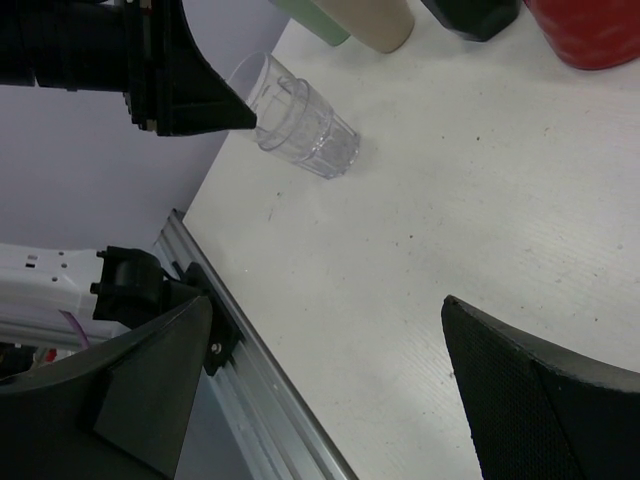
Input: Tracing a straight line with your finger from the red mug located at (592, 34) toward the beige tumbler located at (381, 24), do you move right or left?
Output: left
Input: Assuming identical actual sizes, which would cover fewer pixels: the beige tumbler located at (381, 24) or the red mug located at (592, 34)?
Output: the beige tumbler
